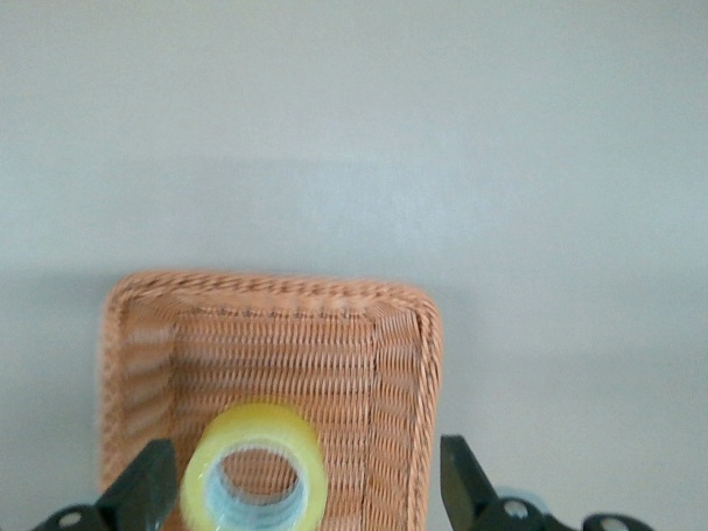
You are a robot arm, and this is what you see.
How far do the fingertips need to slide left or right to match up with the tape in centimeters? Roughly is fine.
left: 7 centimeters
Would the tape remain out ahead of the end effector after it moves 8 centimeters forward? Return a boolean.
true
